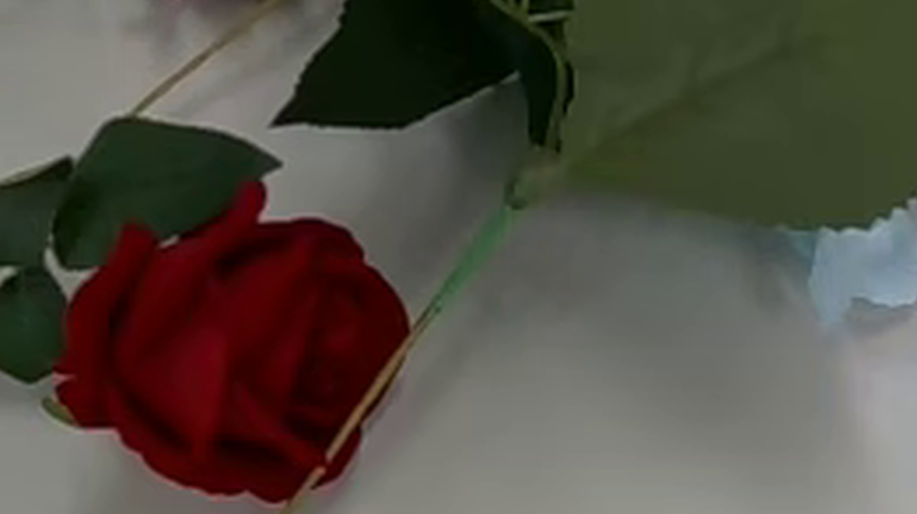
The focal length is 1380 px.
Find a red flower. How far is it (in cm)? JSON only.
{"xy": [243, 347], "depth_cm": 32.0}
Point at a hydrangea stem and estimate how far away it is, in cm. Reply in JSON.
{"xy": [505, 218], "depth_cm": 36.3}
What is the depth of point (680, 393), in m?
0.347
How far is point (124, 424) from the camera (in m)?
0.335
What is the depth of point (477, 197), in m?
0.397
